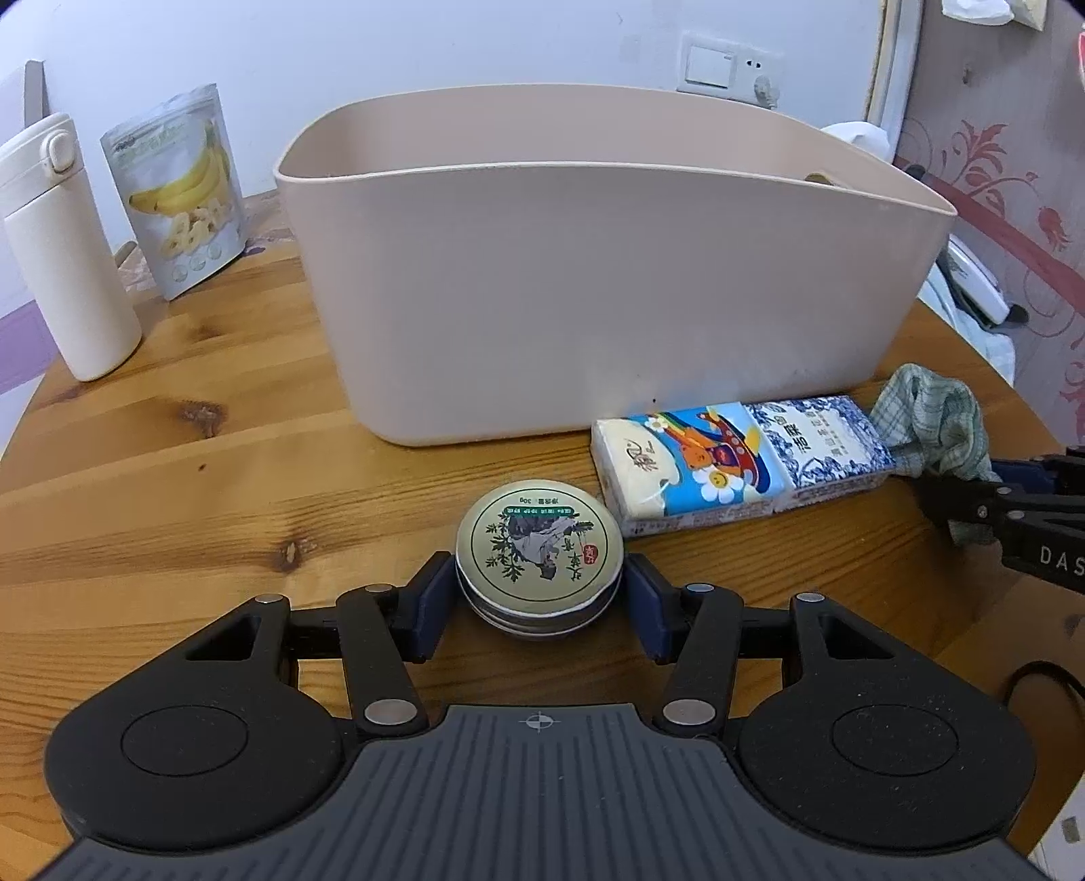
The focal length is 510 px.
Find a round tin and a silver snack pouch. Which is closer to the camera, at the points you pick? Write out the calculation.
Round tin: pixel (540, 551), depth ≈ 14.3 cm
Silver snack pouch: pixel (171, 163), depth ≈ 25.8 cm
Comparison: 14.3 < 25.8
Answer: round tin
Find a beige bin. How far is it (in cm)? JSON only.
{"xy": [517, 258], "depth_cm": 13.1}
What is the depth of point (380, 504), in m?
0.189
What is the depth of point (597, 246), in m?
0.132
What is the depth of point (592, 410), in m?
0.190
